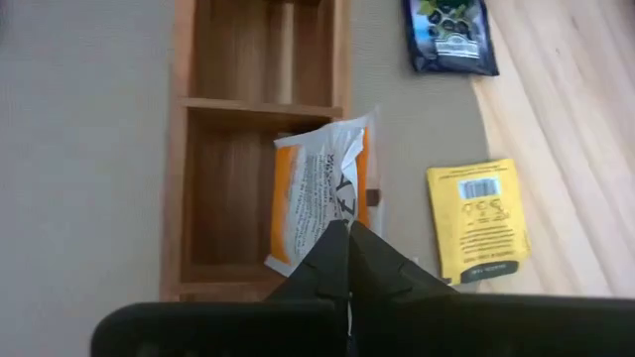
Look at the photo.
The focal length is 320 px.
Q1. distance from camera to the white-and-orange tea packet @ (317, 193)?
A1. roughly 129 millimeters

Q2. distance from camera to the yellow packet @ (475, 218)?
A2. roughly 206 millimeters

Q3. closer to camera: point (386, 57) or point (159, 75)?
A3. point (159, 75)

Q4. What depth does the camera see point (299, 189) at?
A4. roughly 139 millimeters

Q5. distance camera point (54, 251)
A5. roughly 164 millimeters

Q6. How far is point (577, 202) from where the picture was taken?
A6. roughly 233 millimeters

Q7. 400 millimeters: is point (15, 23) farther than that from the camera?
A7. no

